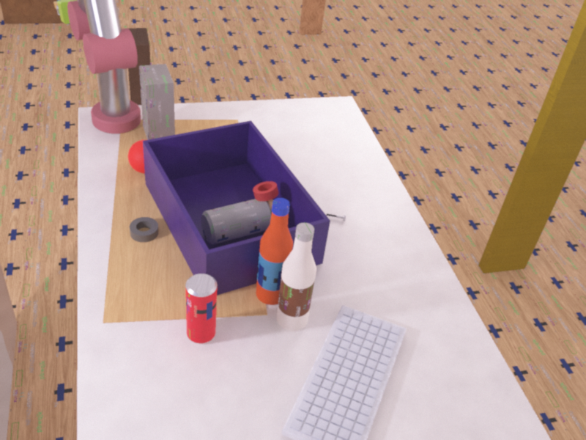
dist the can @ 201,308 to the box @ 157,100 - 0.63 meters.
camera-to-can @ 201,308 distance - 1.11 meters.
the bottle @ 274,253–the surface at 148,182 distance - 0.44 meters.
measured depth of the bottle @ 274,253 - 1.17 meters.
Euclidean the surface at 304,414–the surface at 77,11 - 1.09 meters.
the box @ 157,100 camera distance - 1.53 meters.
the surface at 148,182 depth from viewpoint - 1.47 meters.
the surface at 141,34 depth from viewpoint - 2.80 meters.
